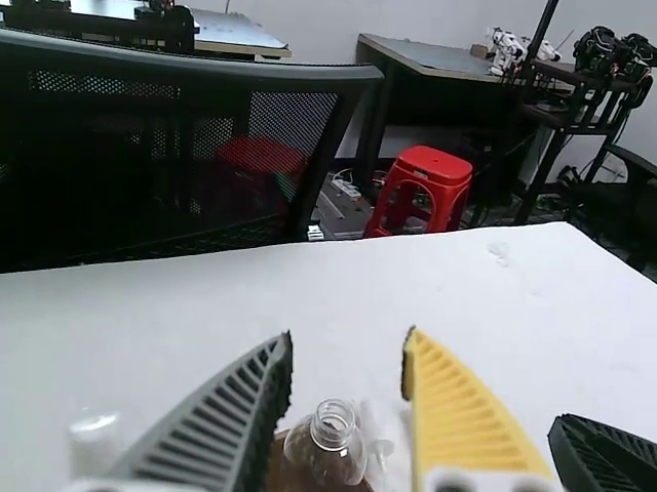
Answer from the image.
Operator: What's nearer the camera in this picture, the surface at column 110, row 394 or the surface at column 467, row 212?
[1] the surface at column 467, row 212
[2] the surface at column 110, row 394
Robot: [2] the surface at column 110, row 394
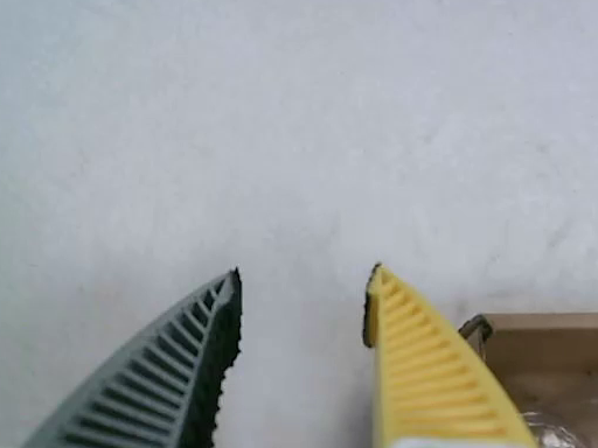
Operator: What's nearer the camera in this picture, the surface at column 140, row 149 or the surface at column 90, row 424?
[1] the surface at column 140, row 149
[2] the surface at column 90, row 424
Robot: [2] the surface at column 90, row 424
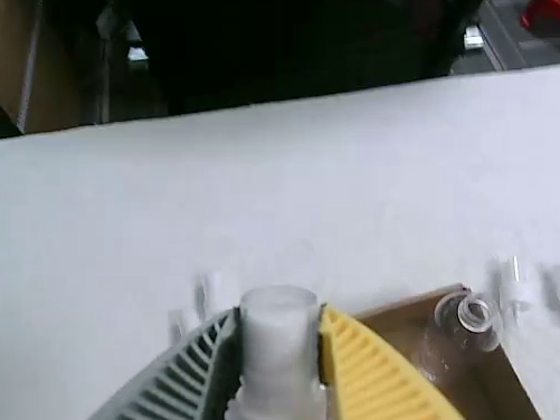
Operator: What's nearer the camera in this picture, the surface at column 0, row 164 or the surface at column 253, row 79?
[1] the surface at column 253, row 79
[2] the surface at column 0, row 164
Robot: [2] the surface at column 0, row 164
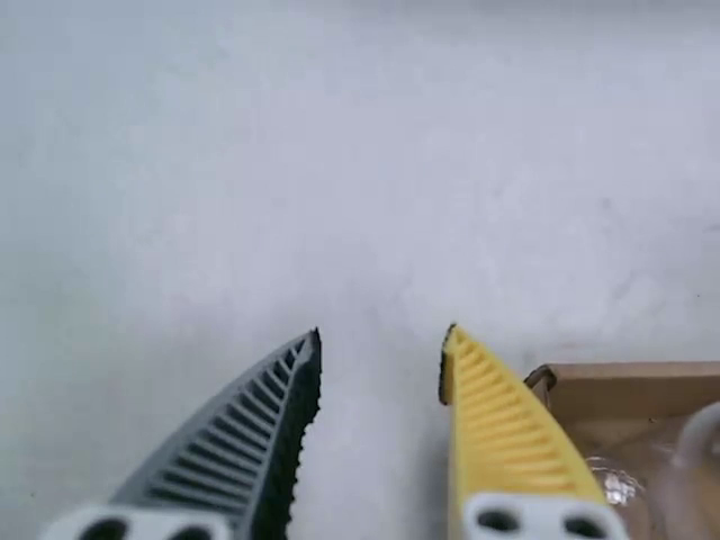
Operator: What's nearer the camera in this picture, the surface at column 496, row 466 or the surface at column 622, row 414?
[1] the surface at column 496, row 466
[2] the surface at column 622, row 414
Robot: [1] the surface at column 496, row 466
